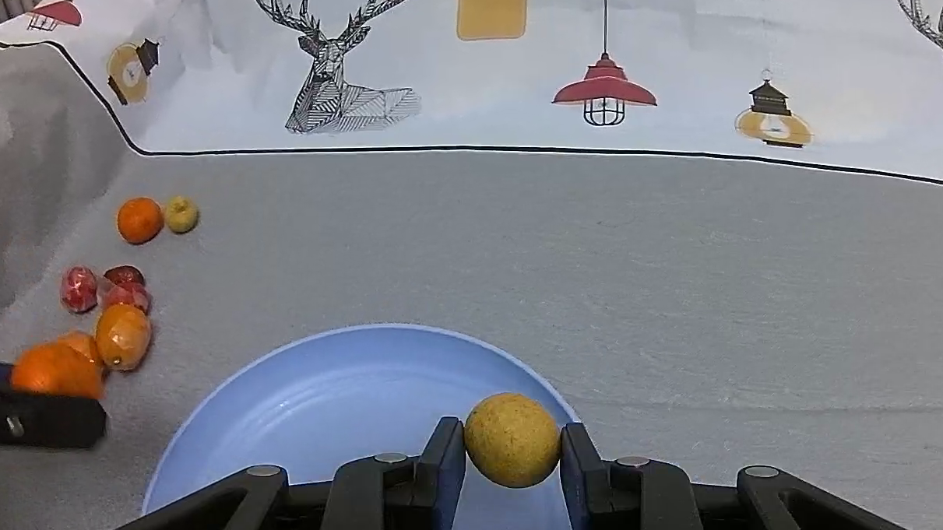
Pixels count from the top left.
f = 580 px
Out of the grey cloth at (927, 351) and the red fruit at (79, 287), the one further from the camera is the red fruit.
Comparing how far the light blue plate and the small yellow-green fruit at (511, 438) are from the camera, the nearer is the small yellow-green fruit.
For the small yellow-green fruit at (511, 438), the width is 2.5 cm.
